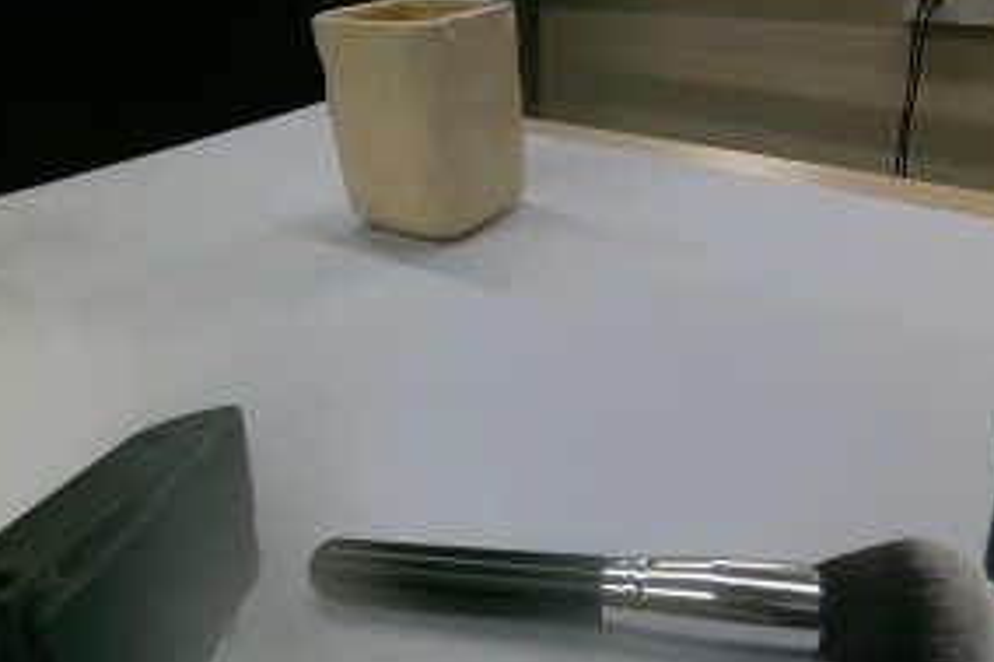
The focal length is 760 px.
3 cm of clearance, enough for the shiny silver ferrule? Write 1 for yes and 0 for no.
1
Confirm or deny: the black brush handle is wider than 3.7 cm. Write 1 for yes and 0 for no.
0
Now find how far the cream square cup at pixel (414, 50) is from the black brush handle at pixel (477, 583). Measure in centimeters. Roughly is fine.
26 cm
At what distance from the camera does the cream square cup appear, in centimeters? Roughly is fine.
34 cm
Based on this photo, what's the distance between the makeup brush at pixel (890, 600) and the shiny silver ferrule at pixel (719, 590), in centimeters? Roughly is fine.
4 cm
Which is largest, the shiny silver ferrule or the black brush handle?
the black brush handle
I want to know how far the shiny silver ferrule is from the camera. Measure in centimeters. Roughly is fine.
18 cm
